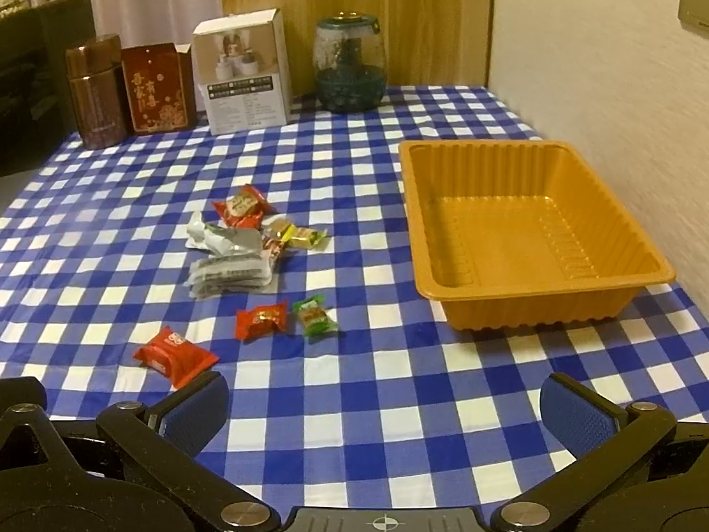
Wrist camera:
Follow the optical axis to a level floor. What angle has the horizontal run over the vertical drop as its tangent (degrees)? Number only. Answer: 52
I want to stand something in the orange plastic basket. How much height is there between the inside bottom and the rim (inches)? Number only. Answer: 2.5
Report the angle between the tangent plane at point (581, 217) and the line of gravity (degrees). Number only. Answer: 14
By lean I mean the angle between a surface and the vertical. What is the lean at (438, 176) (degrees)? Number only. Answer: 15
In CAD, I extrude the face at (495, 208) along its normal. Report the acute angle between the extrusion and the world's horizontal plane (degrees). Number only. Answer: 88
